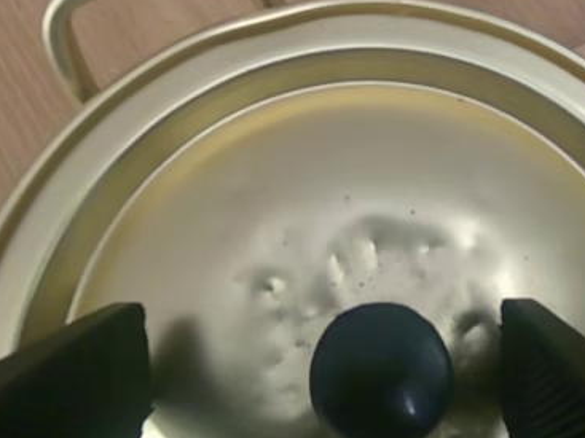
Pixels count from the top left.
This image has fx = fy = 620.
Operator: Which is the more faraway one, the black knob at <378, 376> or the lid at <506, 158>?
[A] the black knob
[B] the lid
Robot: B
Operator: Depth to the spot at <203, 128>, please.
[A] 148 millimeters
[B] 100 millimeters
Robot: A
Operator: What's the distance to the spot at <306, 89> from the camera position?
[A] 149 millimeters
[B] 350 millimeters
[C] 537 millimeters
[D] 228 millimeters
Robot: A
Operator: i need the depth for the spot at <349, 139>
[A] 281 millimeters
[B] 144 millimeters
Robot: B
Operator: I'd like to know the distance between the spot at <485, 86> and the lid at <506, 158>.
Robot: 18 millimeters
